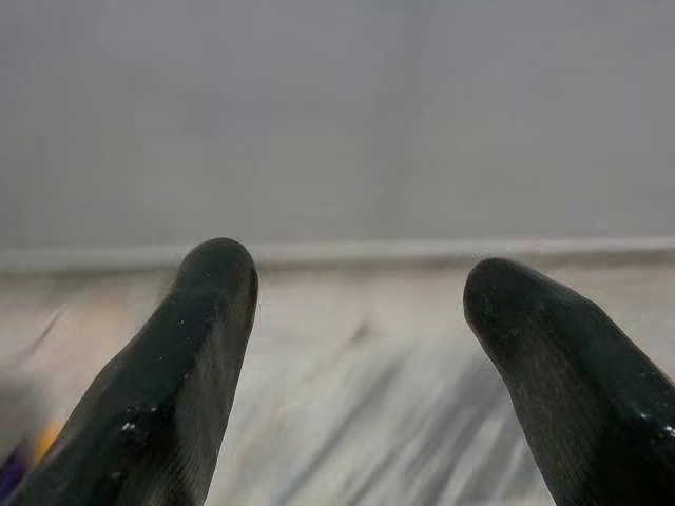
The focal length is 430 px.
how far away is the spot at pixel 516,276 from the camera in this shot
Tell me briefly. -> 3.5 inches.
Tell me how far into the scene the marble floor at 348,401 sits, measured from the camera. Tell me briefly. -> Estimated at 31.6 inches.
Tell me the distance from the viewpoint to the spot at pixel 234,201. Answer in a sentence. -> The depth is 32.3 inches.
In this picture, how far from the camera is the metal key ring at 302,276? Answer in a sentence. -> I don't see any metal key ring in this image.
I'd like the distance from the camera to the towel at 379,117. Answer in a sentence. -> This photo doesn't show any towel.
